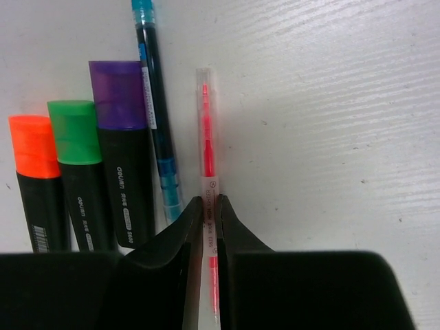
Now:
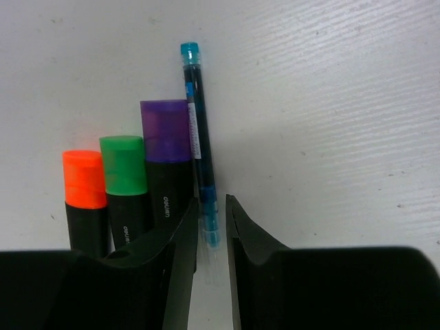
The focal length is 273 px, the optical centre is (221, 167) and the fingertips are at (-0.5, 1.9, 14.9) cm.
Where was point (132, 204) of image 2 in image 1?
[85, 174]
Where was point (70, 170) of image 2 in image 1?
[19, 136]
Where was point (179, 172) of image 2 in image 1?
[133, 141]
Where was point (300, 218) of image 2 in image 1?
[262, 192]
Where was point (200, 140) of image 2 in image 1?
[155, 108]
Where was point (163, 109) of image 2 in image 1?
[115, 71]
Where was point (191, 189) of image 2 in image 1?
[147, 159]
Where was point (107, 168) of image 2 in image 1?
[58, 134]
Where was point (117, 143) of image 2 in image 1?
[67, 107]
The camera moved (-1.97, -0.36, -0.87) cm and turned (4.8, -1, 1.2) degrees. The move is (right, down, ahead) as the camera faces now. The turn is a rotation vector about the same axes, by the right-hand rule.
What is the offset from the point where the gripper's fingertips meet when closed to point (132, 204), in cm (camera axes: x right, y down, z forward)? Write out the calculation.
In image 1: (85, 174)
Lens distortion: small
With the camera's turn undone = (85, 174) rotated by (-4.8, 1, -1.2) degrees = (91, 200)
Disparity in x = 91 - 132 = -41 px
Pixels from centre = 91 - 221 = -130 px
Depth = (focal length * move right - pixels from centre * move ahead) / disparity = (273 * (-1.97) - (-130) * (-0.87)) / (-41) = (-537.81 - 113.1) / (-41) = -650.91 / (-41) = 15.9 cm
Right of the camera = (x - centre x) * depth / focal length = (132 - 221) * 15.9 / 273 = -5.2 cm
Down from the camera = (y - centre y) * depth / focal length = (204 - 167) * 15.9 / 273 = 2.2 cm
Offset = (right, down, depth) - fingertips = (-5.2, 2.2, 15.9) - (-0.5, 1.9, 14.9) = (-4.7, 0.3, 1.0) cm
Is that point where the fingertips would close? maybe
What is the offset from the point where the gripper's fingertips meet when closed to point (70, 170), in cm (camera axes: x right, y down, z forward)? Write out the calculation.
In image 1: (19, 136)
Lens distortion: small
With the camera's turn undone = (19, 136) rotated by (-4.8, 1, -1.2) degrees = (27, 163)
Disparity in x = 27 - 70 = -43 px
Pixels from centre = 27 - 221 = -194 px
Depth = (focal length * move right - pixels from centre * move ahead) / disparity = (273 * (-1.97) - (-194) * (-0.87)) / (-43) = (-537.81 - 168.78) / (-43) = -706.59 / (-43) = 16.4 cm
Right of the camera = (x - centre x) * depth / focal length = (70 - 221) * 16.4 / 273 = -9.1 cm
Down from the camera = (y - centre y) * depth / focal length = (170 - 167) * 16.4 / 273 = 0.2 cm
Offset = (right, down, depth) - fingertips = (-9.1, 0.2, 16.4) - (-0.5, 1.9, 14.9) = (-8.6, -1.7, 1.5) cm
Is that point where the fingertips would close? no
